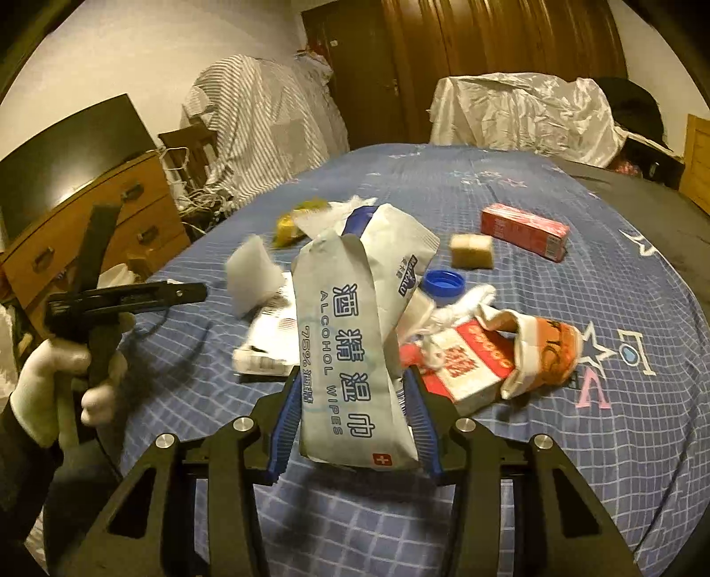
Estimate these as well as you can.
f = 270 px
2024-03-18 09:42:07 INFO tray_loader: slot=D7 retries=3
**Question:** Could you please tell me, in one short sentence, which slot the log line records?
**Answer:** The log line records slot D7.

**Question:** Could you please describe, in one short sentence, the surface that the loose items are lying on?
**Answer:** They are lying on a blue checked cloth decorated with stars and letters.

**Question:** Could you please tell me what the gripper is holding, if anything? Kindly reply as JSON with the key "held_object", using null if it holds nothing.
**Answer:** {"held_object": "white alcohol wipes packet with blue text"}

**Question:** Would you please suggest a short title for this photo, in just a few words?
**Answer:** Robot gripper tidying assorted litter

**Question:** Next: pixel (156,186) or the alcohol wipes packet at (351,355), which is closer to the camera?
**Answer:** The alcohol wipes packet at (351,355) sits closer.

